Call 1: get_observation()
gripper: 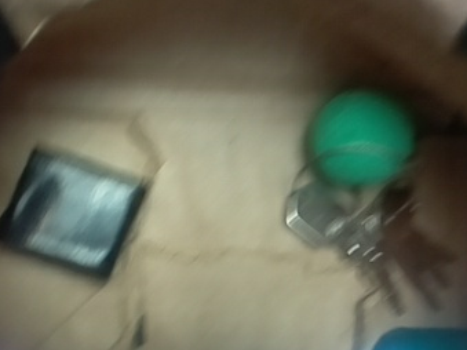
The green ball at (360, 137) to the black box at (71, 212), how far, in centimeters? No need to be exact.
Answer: My estimate is 12 centimeters.
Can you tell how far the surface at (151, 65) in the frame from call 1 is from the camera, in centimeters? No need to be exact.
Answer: 20 centimeters or so.
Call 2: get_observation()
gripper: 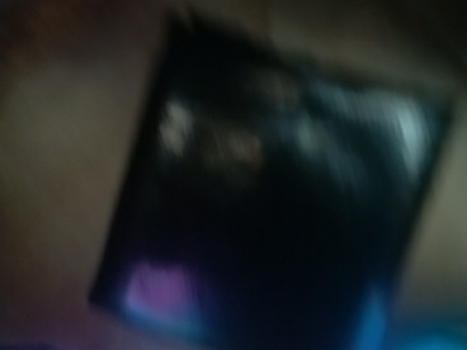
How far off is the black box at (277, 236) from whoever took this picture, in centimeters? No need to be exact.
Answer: 8 centimeters.
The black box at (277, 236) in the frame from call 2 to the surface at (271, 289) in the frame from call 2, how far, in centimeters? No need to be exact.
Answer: It's about 1 centimeter.
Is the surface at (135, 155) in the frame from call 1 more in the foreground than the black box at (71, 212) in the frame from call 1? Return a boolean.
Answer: False
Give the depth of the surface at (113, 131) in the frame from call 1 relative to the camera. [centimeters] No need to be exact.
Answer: 20 centimeters from the camera.
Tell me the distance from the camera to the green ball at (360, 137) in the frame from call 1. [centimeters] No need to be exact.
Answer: 19 centimeters from the camera.
